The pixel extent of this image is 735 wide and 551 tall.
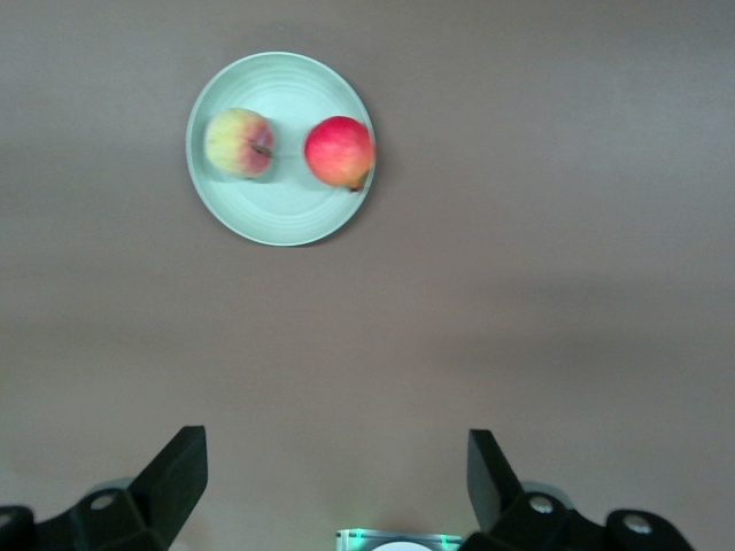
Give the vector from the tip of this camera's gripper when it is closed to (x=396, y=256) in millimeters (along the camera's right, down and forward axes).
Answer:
(46, -87, 426)

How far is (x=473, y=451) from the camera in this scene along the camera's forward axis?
137 millimetres

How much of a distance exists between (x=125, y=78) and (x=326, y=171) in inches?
11.39

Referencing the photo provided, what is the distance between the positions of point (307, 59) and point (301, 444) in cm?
52.5

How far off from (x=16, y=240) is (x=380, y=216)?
1.629 feet

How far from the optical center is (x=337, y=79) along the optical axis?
1.730ft

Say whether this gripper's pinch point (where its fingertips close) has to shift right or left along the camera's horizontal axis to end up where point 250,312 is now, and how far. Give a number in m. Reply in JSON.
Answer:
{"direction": "left", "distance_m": 0.154}

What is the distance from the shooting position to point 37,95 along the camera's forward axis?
1.819 feet

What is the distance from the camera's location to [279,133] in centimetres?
55.5

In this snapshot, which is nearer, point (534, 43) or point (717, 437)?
point (534, 43)

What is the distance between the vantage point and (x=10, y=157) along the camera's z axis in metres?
0.573

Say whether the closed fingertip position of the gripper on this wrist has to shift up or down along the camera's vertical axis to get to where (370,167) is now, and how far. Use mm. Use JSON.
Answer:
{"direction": "up", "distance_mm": 191}

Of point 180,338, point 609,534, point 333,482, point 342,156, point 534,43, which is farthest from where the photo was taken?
point 333,482

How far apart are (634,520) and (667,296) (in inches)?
23.70

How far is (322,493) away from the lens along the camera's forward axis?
26.65 inches

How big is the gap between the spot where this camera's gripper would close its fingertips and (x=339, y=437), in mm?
523

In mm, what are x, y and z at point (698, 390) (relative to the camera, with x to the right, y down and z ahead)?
(462, 160, 619)

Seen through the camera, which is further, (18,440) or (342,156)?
(18,440)

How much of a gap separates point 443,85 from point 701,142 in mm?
327

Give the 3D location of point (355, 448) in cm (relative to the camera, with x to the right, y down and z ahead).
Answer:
(-2.2, 25.4, 65.8)

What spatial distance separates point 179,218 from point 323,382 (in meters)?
0.298

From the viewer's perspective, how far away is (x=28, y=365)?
0.643 m

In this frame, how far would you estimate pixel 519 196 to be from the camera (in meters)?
0.566

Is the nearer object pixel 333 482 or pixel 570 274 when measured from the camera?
pixel 570 274

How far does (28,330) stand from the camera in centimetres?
62.9

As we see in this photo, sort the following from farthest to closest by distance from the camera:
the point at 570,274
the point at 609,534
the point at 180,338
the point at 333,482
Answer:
the point at 333,482 > the point at 180,338 > the point at 570,274 > the point at 609,534

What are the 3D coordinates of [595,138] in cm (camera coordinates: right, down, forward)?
(27.9, -17.2, 54.6)
